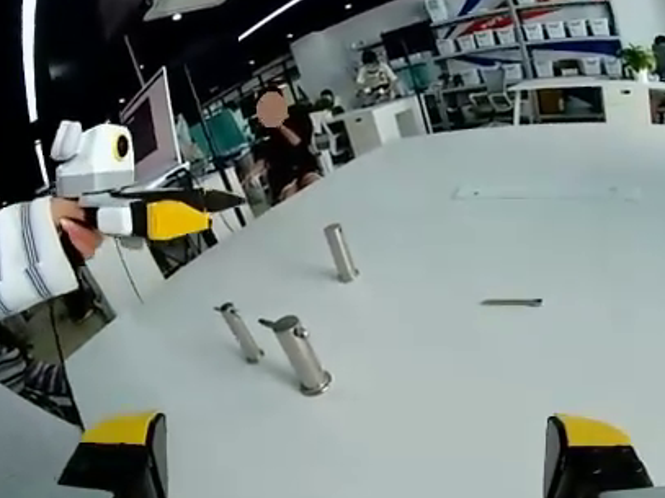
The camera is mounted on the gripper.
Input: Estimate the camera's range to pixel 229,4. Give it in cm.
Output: Maybe 347.6 centimeters.
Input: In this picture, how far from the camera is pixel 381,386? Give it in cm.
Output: Around 23.7 centimeters.
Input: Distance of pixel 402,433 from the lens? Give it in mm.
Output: 193 millimeters.
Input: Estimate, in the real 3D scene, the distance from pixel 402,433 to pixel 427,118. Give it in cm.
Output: Somewhere around 420.6 centimeters.
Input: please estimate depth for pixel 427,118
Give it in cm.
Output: Somewhere near 387.8 centimeters.
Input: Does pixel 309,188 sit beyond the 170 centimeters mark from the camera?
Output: Nope.
